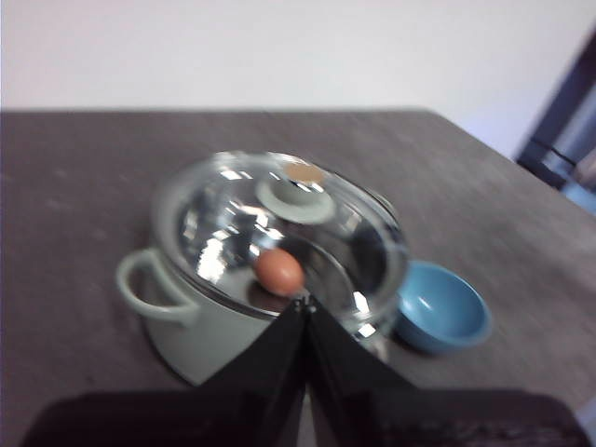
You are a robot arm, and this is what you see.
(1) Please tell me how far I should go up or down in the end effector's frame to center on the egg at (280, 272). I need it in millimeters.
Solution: down by 126mm
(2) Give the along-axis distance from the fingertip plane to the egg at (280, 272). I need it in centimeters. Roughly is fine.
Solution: 27cm
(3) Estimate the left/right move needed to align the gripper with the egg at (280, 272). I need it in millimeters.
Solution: left by 25mm
